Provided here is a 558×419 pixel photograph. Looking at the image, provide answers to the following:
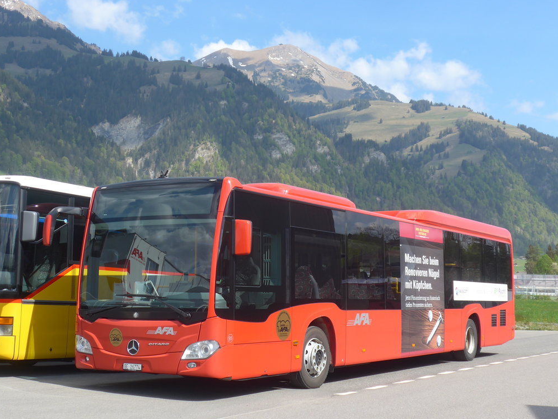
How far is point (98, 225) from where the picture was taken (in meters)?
11.0

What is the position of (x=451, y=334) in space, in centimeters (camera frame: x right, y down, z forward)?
(379, 274, 1705)

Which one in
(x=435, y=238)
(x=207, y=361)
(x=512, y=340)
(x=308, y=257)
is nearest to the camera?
(x=207, y=361)

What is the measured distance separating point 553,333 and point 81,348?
25751mm

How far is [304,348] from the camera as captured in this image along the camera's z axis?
37.9 ft

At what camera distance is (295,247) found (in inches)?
453

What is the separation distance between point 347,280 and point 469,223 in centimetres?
681

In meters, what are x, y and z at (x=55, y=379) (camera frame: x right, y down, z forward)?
(-3.53, 2.68, 12.29)

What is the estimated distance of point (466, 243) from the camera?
59.9ft

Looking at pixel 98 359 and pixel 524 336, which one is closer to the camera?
pixel 98 359

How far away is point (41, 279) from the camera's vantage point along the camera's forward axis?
12.4 m

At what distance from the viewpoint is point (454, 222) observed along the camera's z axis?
17763 mm

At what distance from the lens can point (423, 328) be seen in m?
15.7

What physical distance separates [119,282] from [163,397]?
5.42 feet

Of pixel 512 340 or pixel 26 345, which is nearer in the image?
pixel 26 345

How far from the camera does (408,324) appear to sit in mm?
15028

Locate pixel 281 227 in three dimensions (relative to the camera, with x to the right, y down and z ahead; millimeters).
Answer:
(36, 257, 11257)

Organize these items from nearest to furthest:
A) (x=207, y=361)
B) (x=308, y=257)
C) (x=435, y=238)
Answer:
(x=207, y=361) < (x=308, y=257) < (x=435, y=238)

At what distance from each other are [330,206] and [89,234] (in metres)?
3.92

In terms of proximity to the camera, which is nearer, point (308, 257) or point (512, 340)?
point (308, 257)

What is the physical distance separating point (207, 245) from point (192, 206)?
2.09 feet

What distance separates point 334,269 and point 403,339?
10.4 ft

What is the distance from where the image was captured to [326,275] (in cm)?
1219
